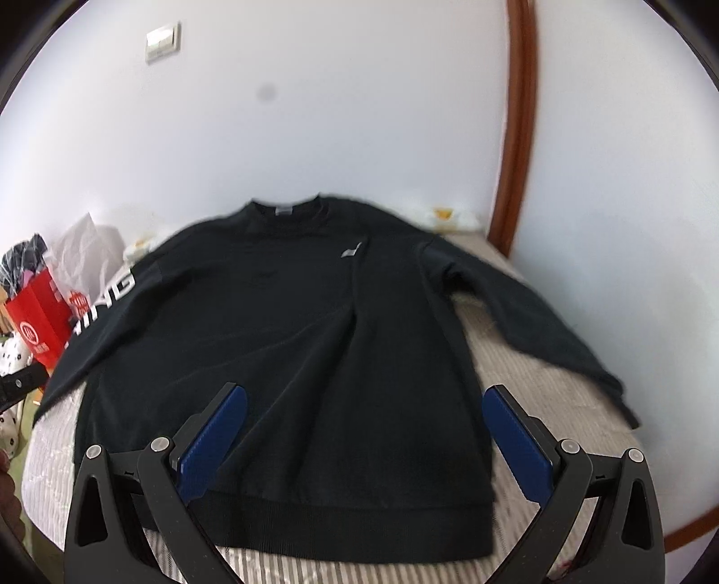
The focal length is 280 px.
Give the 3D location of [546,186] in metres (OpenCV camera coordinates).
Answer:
(0.419, -0.298, 0.486)

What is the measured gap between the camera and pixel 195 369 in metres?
0.28

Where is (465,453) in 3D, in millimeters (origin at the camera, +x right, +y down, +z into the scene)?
(93, 123, 218)

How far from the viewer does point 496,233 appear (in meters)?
0.64

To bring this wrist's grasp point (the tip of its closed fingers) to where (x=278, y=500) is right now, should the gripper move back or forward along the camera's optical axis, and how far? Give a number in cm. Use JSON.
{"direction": "forward", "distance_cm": 5.1}

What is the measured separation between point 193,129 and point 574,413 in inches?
31.23

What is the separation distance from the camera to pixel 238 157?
0.45m

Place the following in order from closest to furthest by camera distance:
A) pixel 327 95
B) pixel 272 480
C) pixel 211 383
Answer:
pixel 272 480
pixel 211 383
pixel 327 95

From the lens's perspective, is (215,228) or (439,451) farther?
(215,228)

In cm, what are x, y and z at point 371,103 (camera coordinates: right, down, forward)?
(1.6, -40.0, 41.4)

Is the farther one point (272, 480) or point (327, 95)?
point (327, 95)

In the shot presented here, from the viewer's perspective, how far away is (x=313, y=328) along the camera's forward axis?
33.6cm

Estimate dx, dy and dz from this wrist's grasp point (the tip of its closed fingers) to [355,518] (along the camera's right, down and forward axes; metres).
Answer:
(-0.007, 0.119, 0.046)

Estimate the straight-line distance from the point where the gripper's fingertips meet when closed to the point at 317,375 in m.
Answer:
0.16

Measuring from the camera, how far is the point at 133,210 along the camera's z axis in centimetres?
45.9

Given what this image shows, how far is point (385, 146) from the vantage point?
1.584 ft

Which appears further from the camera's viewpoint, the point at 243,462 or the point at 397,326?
the point at 397,326

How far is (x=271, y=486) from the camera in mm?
189

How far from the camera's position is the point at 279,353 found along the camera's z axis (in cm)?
30.5

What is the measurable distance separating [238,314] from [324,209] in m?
0.29

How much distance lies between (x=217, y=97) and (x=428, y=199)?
503 mm

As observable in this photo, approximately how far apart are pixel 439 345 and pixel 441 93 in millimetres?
485

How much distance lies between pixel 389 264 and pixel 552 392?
31.3 cm

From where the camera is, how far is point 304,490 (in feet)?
0.62

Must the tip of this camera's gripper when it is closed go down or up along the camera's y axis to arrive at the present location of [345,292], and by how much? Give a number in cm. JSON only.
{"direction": "up", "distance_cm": 7.0}

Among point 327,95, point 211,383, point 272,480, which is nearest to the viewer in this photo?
point 272,480

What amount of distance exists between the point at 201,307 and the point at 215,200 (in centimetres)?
29.8
